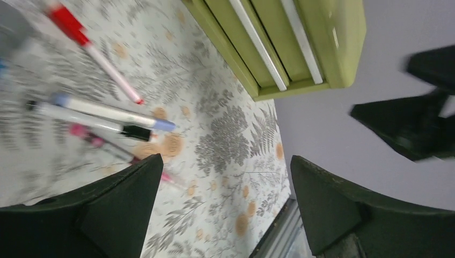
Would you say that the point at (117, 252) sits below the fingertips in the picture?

Yes.

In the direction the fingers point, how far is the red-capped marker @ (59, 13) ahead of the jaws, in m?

0.111 meters.

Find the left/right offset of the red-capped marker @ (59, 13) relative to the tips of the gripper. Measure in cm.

Left by 13.6 centimeters.

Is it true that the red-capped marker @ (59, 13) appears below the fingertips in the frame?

No.

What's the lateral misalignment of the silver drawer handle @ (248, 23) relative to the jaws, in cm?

Right by 3.0 centimeters.

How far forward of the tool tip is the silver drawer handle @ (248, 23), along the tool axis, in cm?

24.4 centimeters.

